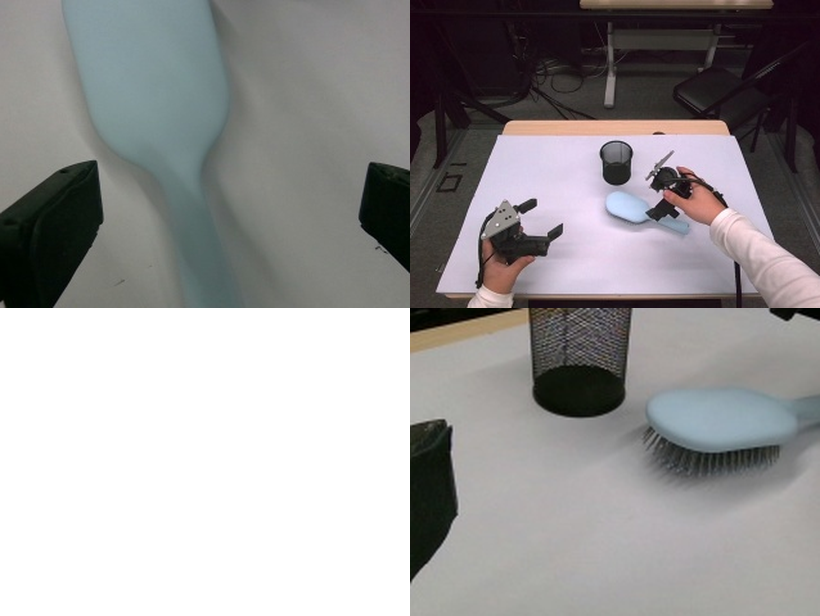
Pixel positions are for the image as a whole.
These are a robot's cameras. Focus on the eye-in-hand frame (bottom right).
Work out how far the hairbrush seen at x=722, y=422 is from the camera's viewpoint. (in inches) 10.9 inches
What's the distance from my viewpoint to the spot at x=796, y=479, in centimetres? 29.6 centimetres
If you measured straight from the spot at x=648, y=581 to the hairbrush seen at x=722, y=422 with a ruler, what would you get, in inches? 4.8 inches
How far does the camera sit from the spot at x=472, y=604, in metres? 0.209 metres
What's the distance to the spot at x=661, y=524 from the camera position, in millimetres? 256 millimetres
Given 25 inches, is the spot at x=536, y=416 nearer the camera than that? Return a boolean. true
